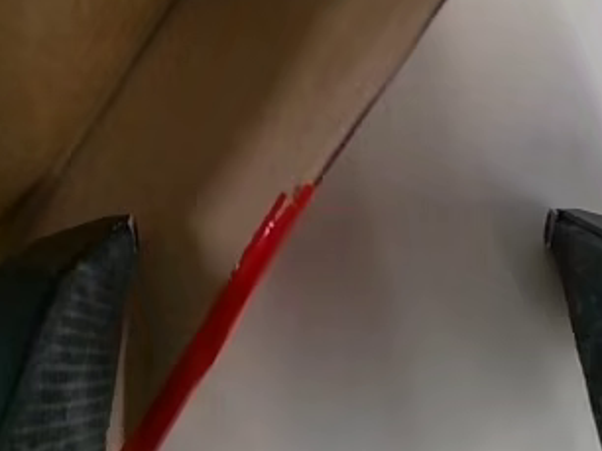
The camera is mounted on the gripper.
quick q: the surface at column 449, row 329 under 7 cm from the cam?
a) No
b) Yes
a)
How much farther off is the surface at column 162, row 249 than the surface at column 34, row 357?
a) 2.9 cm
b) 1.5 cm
a)
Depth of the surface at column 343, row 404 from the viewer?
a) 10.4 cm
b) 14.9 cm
a)
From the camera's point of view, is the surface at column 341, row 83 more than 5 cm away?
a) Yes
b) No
a)
